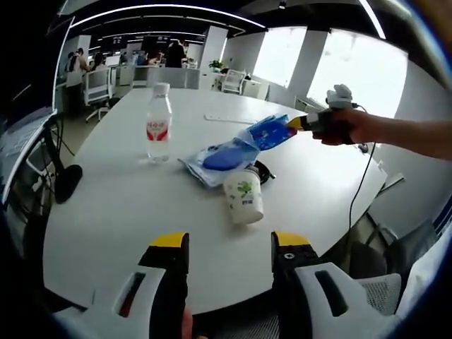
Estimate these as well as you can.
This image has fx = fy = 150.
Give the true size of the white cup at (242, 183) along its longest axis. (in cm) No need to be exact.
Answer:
9 cm
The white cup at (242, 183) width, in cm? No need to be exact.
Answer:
6 cm
